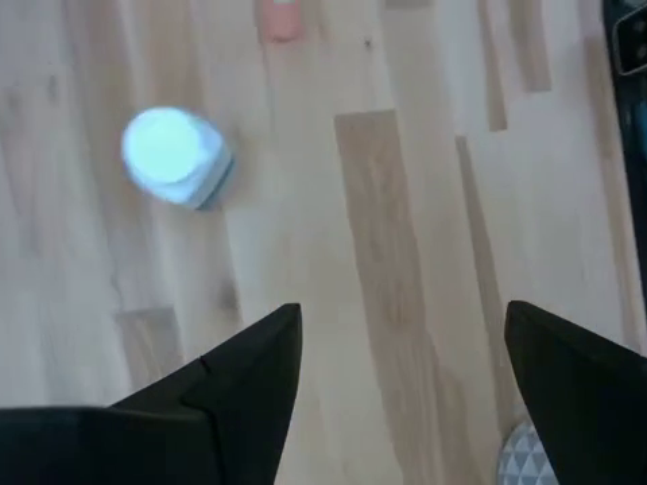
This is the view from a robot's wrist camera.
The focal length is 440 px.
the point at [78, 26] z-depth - 12.1 in
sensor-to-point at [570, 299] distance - 13.1 in
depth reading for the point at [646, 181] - 13.2 in
